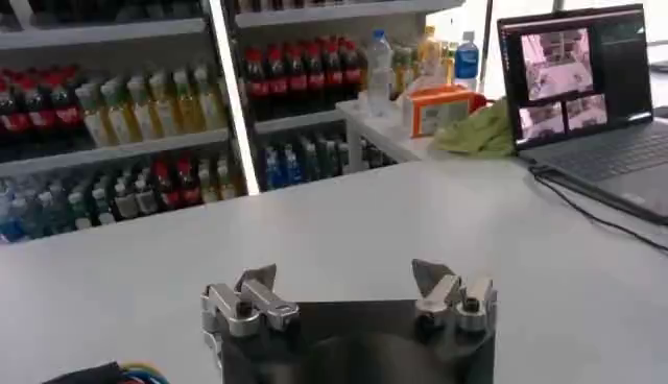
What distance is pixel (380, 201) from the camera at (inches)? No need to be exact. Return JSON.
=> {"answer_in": 21}
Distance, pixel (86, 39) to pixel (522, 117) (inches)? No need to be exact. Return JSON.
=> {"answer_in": 47}
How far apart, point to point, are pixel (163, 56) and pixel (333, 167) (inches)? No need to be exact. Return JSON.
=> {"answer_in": 33}
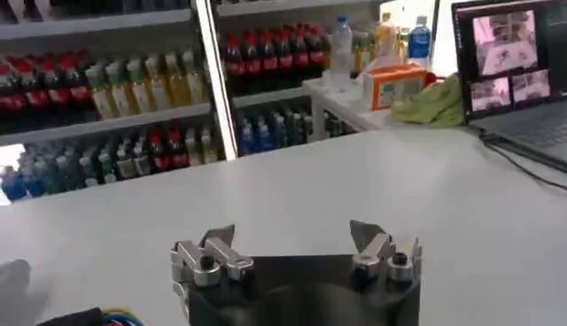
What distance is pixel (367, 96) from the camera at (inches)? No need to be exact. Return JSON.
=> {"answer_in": 31}
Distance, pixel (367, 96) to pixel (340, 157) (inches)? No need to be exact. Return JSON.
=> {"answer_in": 12}
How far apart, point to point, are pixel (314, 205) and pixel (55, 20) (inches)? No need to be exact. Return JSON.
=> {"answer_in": 47}
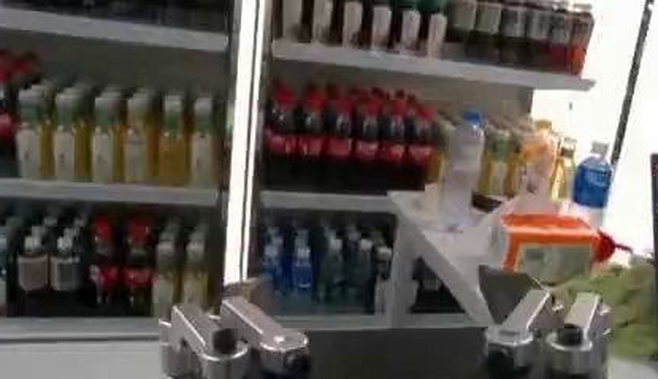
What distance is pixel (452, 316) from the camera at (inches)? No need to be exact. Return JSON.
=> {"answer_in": 57}
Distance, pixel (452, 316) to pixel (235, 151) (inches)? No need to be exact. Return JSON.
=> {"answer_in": 30}
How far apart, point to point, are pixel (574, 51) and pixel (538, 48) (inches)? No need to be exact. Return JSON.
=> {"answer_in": 4}
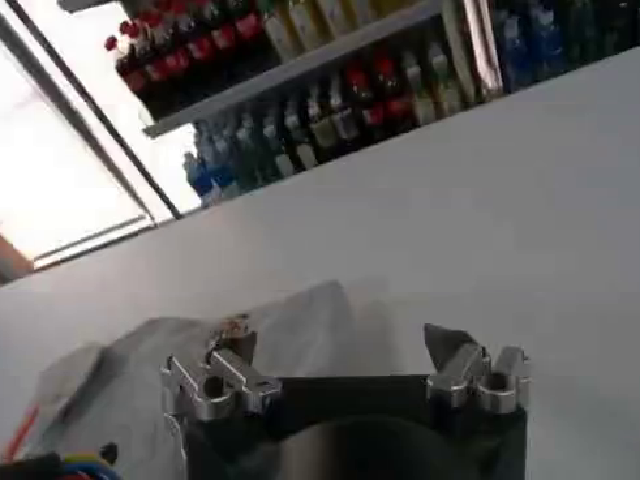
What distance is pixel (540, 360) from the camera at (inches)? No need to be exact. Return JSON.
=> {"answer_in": 9}
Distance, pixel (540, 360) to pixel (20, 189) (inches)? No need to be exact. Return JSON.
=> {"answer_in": 107}
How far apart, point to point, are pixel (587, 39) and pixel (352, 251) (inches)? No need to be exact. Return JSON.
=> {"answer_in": 42}
